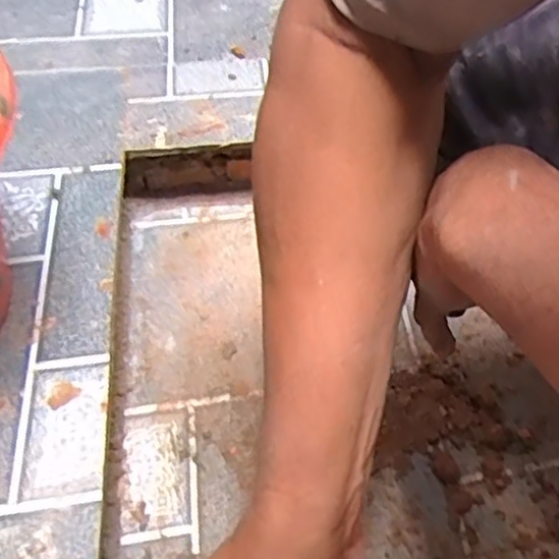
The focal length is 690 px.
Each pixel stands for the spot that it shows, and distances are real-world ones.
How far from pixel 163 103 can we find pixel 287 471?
1.525 feet

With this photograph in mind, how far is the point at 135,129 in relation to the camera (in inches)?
27.01

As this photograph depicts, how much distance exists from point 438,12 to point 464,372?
40.5 cm

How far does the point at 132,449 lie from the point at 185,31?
1.488 feet

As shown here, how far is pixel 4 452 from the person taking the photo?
1.682ft

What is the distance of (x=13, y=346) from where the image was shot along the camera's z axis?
0.555 meters

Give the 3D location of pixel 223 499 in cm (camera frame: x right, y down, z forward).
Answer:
(-4.1, 16.9, 57.1)

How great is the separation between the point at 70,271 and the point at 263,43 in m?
0.337

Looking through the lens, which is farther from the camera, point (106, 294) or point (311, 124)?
point (106, 294)

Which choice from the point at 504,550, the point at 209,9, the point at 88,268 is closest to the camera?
the point at 504,550

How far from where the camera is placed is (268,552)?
33.8 cm

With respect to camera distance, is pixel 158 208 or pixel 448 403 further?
pixel 158 208

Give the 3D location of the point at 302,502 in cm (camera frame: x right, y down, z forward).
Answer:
(1.2, 10.4, 34.2)

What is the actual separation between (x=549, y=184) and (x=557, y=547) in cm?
37.6

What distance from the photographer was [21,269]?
1.954ft

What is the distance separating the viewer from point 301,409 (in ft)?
1.111

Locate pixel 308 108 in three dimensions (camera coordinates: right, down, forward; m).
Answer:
(0.014, -0.082, 0.325)

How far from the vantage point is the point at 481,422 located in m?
0.585

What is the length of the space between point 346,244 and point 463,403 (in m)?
0.327

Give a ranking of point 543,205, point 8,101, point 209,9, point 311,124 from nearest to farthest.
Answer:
1. point 543,205
2. point 311,124
3. point 8,101
4. point 209,9

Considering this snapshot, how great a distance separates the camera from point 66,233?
61.6 centimetres

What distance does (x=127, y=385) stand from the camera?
62.7cm

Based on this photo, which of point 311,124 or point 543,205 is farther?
point 311,124
